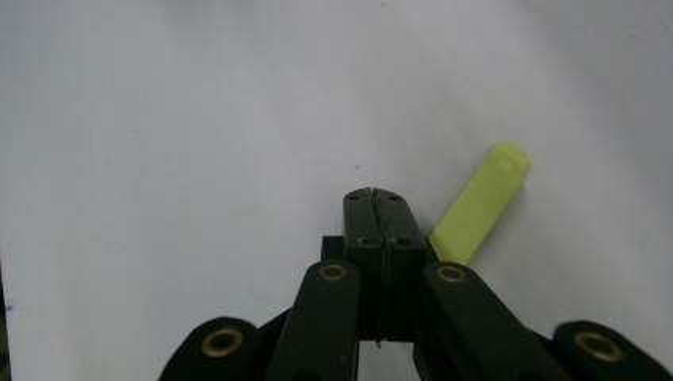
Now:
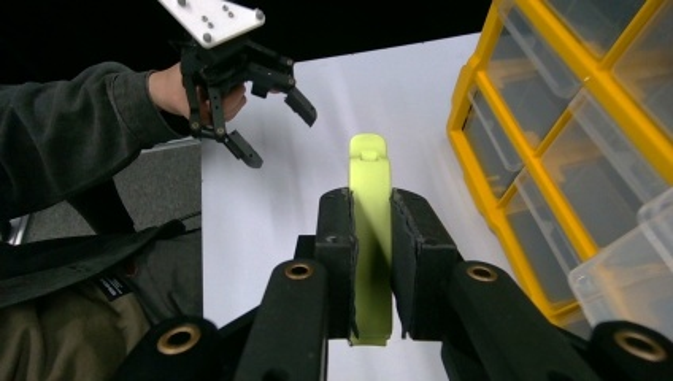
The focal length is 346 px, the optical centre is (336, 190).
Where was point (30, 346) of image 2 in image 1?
out of view
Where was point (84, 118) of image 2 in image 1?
out of view
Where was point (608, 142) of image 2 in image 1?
out of view
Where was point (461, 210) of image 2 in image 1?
out of view
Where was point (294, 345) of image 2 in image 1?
on the gripper
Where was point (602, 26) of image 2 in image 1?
out of view
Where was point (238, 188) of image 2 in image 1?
out of view
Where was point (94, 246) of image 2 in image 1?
out of view
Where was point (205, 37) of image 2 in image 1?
out of view
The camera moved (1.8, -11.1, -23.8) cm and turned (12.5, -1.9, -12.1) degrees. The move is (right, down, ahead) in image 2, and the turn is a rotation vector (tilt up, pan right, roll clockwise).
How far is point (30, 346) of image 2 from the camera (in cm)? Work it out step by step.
Match in image 1: out of view, so can't triangulate
Estimated depth ~ 34.8 cm
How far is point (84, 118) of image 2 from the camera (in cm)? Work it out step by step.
Match in image 1: out of view, so can't triangulate
Estimated depth ~ 39.0 cm
